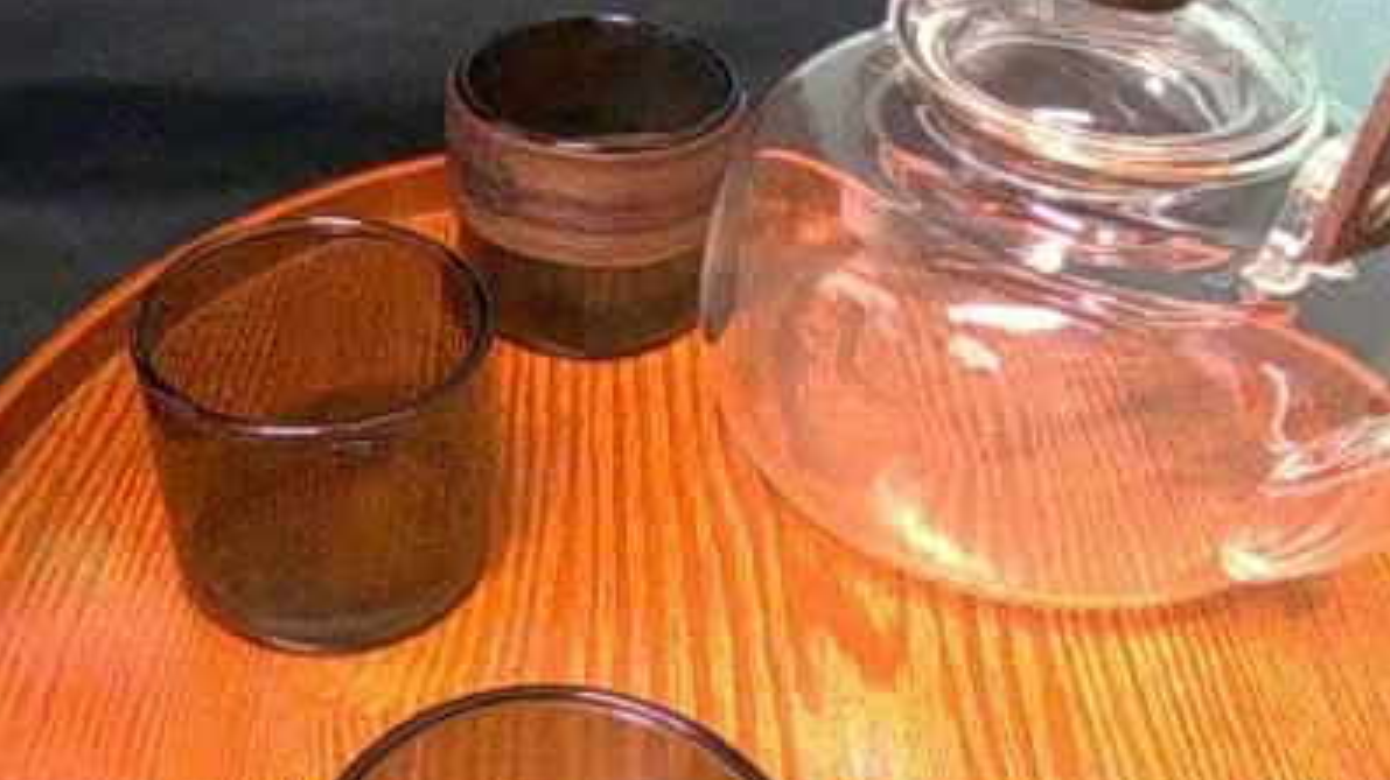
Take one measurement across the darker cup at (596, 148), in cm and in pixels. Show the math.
Physical size ~ 8.9 cm
Edge pixels: (596, 15), (596, 358)
Size in the image = 358 - 15 = 343 px
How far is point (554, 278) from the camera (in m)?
0.324
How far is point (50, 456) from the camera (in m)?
0.313
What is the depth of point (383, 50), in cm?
47.0
